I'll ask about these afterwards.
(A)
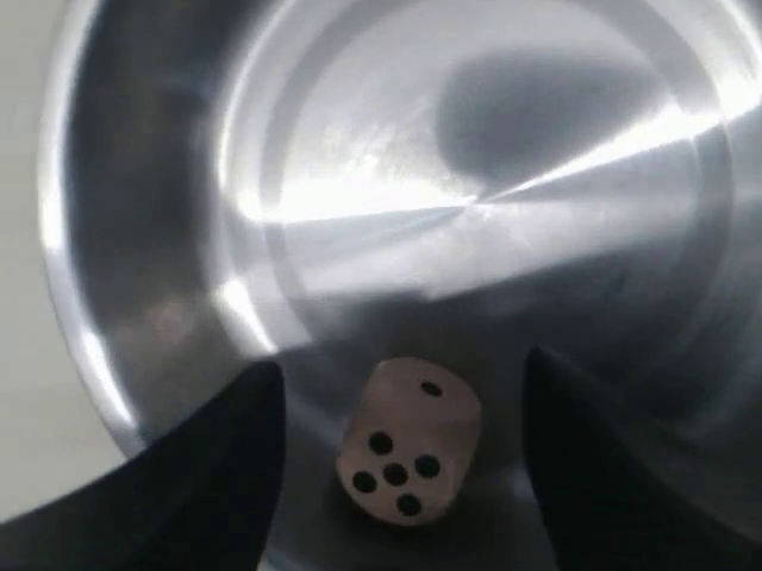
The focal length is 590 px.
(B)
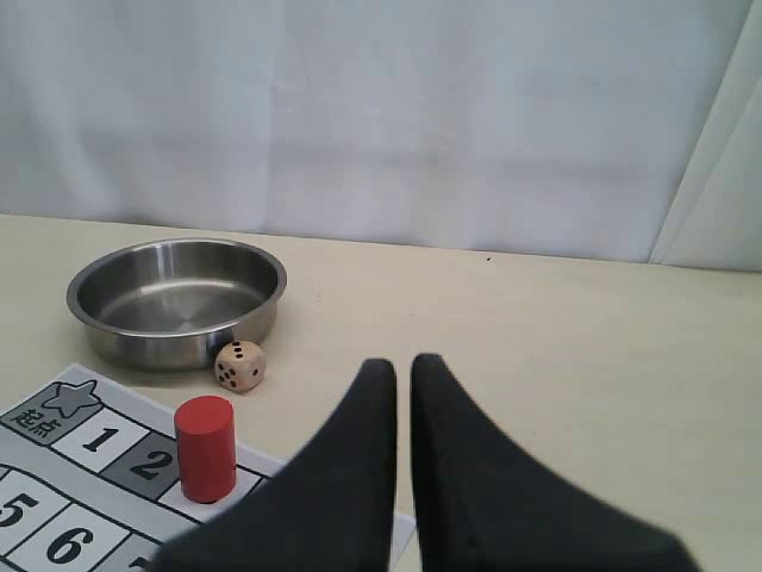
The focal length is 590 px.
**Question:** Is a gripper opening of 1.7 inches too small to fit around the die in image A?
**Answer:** No.

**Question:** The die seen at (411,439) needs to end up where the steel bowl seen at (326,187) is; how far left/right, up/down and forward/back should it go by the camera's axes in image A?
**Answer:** Left 0.8 inches, up 2.3 inches, forward 1.1 inches.

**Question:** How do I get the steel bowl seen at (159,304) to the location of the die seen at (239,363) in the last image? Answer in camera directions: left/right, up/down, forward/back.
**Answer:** Right 4.0 inches, down 1.4 inches, back 4.6 inches.

